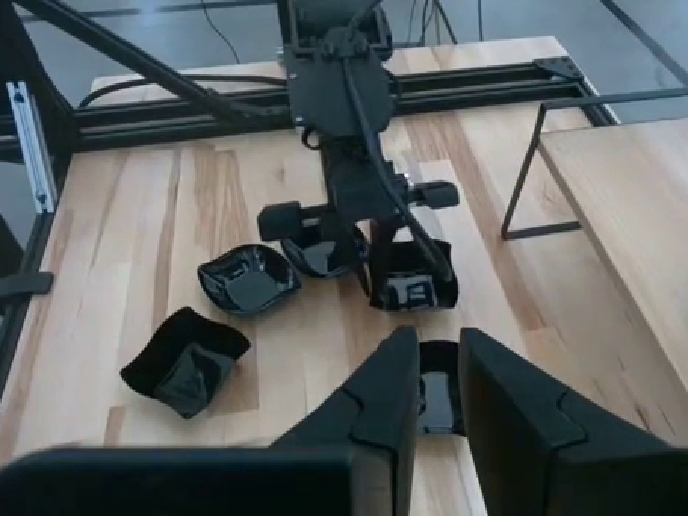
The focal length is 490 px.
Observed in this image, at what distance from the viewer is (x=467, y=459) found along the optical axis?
41.3 cm

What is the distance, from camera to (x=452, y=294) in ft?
1.600

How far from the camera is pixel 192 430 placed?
444 millimetres

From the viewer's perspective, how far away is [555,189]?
609 millimetres

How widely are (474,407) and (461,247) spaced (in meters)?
0.482

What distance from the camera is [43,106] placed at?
0.635 m

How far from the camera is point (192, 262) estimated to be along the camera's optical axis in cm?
56.1

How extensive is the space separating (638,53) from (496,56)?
1.841m

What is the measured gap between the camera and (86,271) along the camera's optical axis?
56.0cm

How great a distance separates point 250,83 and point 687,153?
586mm

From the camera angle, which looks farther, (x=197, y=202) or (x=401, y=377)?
(x=197, y=202)

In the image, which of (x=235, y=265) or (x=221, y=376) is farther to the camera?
(x=235, y=265)

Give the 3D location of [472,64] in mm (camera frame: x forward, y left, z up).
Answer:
(772, -206, 310)

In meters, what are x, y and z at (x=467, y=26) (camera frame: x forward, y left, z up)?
(2.280, -0.588, 1.095)

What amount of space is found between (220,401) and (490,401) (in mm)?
417

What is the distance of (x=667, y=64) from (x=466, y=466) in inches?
94.19

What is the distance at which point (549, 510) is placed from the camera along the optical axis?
0.058 meters

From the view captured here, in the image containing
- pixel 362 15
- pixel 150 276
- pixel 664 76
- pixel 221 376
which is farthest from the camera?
pixel 664 76

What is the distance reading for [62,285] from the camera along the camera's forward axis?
0.549 m

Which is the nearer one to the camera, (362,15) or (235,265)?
(362,15)

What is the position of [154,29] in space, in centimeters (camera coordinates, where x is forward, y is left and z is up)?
(229.0, 84.2, 102.4)

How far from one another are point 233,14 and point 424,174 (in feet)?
6.979

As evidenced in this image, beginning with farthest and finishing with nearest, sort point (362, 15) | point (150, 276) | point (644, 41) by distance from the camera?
point (644, 41) > point (150, 276) > point (362, 15)
